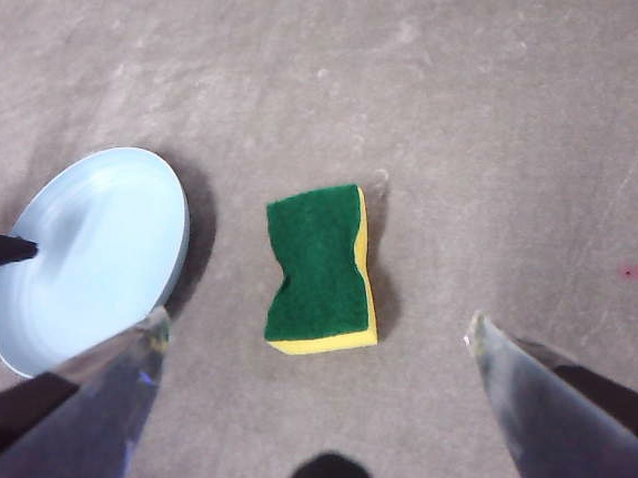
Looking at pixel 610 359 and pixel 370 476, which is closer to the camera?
pixel 610 359

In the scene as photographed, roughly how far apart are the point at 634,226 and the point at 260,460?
258 mm

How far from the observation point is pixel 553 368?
0.100 m

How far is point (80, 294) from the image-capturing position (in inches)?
16.56

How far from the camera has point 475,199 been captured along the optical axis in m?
0.323

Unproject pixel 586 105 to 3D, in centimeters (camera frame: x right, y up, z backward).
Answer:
(17.0, 8.5, -31.7)

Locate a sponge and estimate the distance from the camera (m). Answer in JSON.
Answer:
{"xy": [321, 266], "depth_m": 0.309}

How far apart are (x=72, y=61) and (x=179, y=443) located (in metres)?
0.474

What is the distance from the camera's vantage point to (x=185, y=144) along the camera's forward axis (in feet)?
1.497

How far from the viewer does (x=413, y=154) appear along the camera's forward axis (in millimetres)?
355

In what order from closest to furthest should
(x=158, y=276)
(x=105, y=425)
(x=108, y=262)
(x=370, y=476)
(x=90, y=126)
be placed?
(x=105, y=425)
(x=370, y=476)
(x=158, y=276)
(x=108, y=262)
(x=90, y=126)

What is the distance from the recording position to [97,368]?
0.097 meters

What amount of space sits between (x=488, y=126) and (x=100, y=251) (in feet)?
1.081

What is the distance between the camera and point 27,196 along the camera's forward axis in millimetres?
520

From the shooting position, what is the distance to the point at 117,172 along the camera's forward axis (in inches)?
17.85

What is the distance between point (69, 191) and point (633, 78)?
45.5cm

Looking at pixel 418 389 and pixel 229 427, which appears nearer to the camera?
pixel 418 389

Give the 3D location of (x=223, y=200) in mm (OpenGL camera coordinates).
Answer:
(-78, 32, -411)
